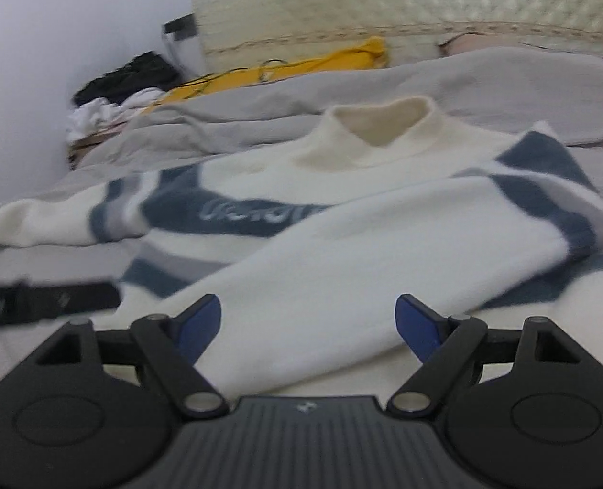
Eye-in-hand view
Prompt: What's the depth to the spot at <372, 488> in mm?
Response: 41

Prompt: I'd like to know the distance between the spot at <57, 27> and the spot at <291, 196>. Give it in mm.
Response: 1195

Prompt: Identify the one closer to the camera: the spot at <291, 196> or the spot at <541, 186>.
Response: spot at <541, 186>

